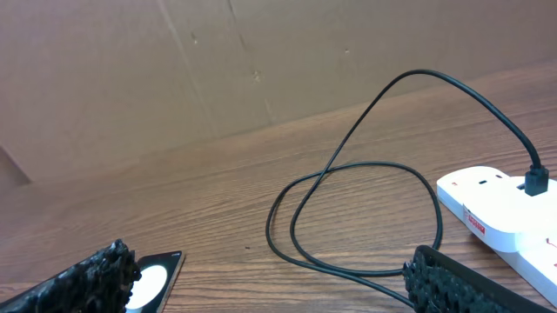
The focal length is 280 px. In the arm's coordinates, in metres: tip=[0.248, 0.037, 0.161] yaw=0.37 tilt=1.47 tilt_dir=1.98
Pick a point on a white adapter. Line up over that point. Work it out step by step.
White adapter: pixel (507, 216)
Where the gripper would land: below the picture
Gap right in the picture ≈ 0.145 m
Gap up in the picture ≈ 0.098 m
Picture right, in the arm's axes = (cos(yaw), sin(yaw)) = (cos(0.37), sin(0.37)) = (0.932, 0.362)
Picture up, in the arm's axes = (-sin(yaw), cos(yaw)) = (-0.362, 0.932)
Move = gap right × picture right + gap up × picture up = 0.145 × (0.932, 0.362) + 0.098 × (-0.362, 0.932) = (0.100, 0.144) m
Target = tip + move = (0.248, 0.037) + (0.100, 0.144) = (0.348, 0.181) m
Length of the move = √(0.100² + 0.144²) = 0.175 m
Lined up already (within 0.02 m)? 0.175 ≥ 0.02, so no
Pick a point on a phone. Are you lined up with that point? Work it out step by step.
Phone: pixel (159, 265)
Where the gripper would land: below the picture
Gap right in the picture ≈ -0.214 m
Gap up in the picture ≈ 0.172 m
Picture right, in the arm's axes = (cos(yaw), sin(yaw)) = (cos(0.37), sin(0.37)) = (0.932, 0.362)
Picture up, in the arm's axes = (-sin(yaw), cos(yaw)) = (-0.362, 0.932)
Move = gap right × picture right + gap up × picture up = -0.214 × (0.932, 0.362) + 0.172 × (-0.362, 0.932) = (-0.262, 0.083) m
Target = tip + move = (0.248, 0.037) + (-0.262, 0.083) = (-0.014, 0.120) m
Length of the move = √((-0.262)² + 0.083²) = 0.275 m
Lined up (within 0.02 m)? 0.275 ≥ 0.02, so no
